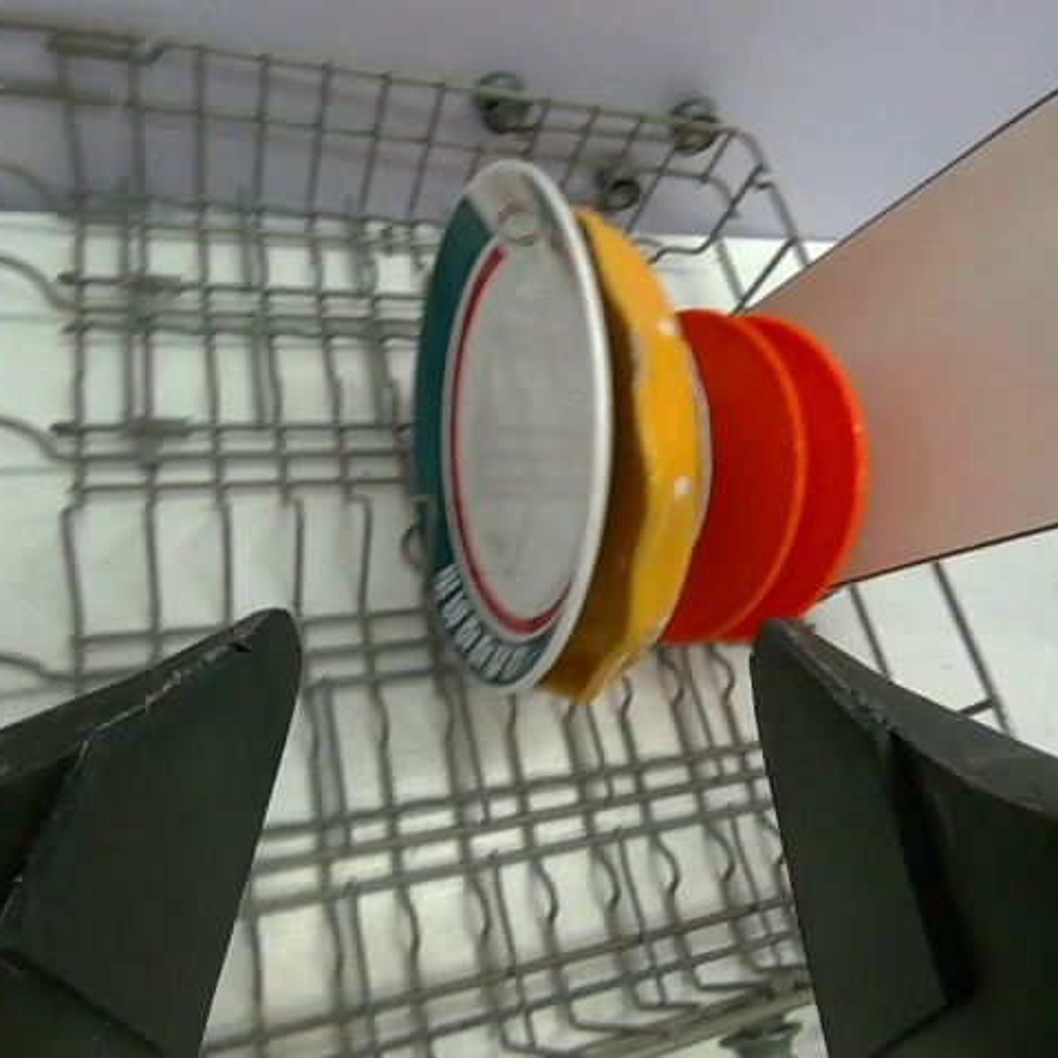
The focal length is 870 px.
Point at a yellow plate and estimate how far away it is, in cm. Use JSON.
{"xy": [660, 446], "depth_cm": 25.8}
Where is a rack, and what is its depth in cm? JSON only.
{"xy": [150, 252], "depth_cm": 44.3}
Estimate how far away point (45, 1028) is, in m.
0.080
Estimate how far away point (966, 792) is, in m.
0.072
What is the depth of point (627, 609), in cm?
27.6
